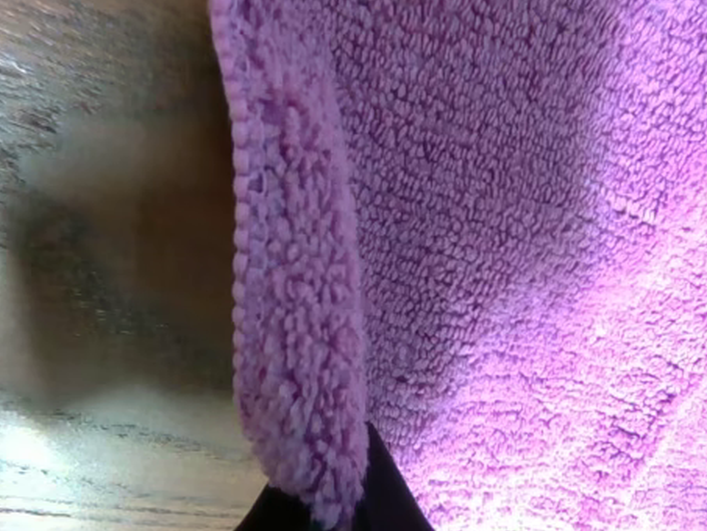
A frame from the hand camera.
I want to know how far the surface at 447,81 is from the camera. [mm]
86 millimeters
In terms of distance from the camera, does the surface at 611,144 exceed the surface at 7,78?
Yes
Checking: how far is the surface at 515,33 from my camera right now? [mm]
87 millimeters
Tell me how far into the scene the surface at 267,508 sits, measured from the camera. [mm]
61 millimeters
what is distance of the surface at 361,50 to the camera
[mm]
79 millimeters
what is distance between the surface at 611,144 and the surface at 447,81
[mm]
40 millimeters
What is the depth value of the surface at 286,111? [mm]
76 millimeters
